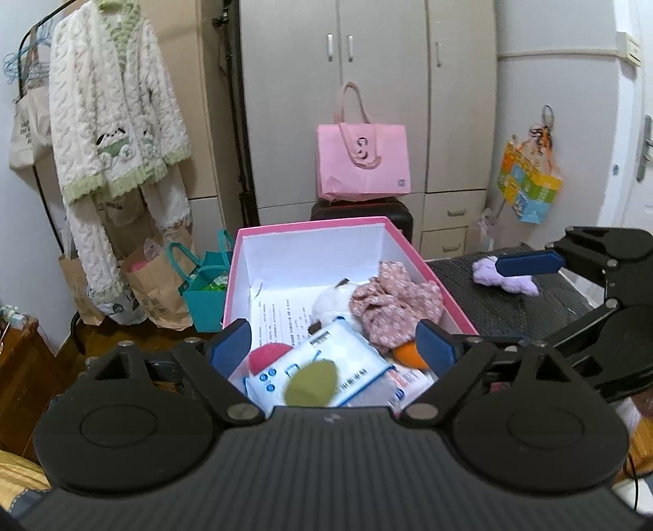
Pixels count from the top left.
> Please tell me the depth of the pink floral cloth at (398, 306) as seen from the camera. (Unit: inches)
11.2
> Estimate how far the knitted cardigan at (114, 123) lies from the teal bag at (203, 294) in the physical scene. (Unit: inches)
24.3
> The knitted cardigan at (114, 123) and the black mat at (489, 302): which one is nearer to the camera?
black mat
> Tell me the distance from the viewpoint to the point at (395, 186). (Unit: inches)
39.9
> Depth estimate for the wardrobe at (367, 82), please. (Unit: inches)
38.1
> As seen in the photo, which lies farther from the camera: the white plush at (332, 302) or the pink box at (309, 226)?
pink box
